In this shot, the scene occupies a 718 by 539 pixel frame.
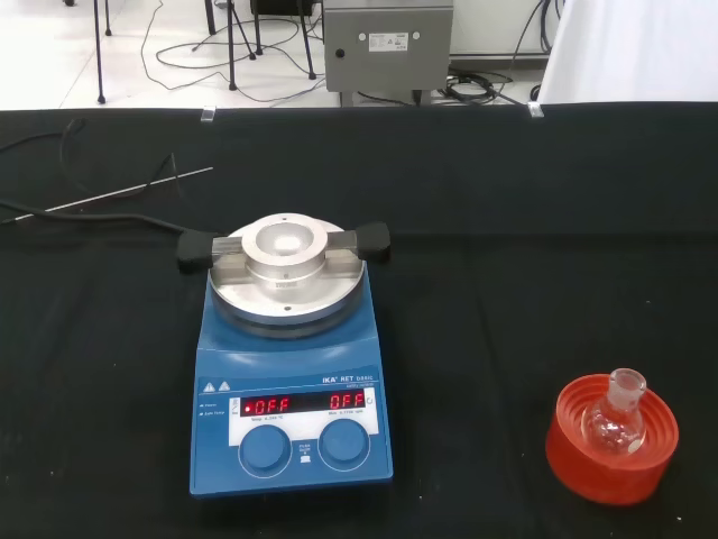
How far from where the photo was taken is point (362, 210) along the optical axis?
0.85 metres

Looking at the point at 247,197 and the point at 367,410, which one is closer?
the point at 367,410

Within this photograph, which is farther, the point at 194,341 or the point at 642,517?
the point at 194,341

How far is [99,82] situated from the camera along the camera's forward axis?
271.2cm

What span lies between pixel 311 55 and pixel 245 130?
211.9 cm

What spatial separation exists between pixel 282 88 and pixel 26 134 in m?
1.87

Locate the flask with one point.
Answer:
(614,419)

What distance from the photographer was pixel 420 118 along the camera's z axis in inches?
40.69

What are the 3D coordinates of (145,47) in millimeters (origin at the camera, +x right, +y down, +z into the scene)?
(-951, -979, 3033)

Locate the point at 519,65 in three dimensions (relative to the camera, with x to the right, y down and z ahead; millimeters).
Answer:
(635, -825, 2771)

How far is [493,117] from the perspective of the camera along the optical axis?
1.04 metres

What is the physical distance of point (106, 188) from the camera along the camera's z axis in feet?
2.88

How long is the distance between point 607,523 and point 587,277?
0.972 ft

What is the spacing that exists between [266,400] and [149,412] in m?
0.12

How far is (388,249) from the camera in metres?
0.61

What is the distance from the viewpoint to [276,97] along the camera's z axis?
2.70 meters

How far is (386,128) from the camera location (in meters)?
1.01

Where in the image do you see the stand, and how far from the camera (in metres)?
[606, 481], 0.532 metres

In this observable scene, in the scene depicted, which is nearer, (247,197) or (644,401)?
(644,401)
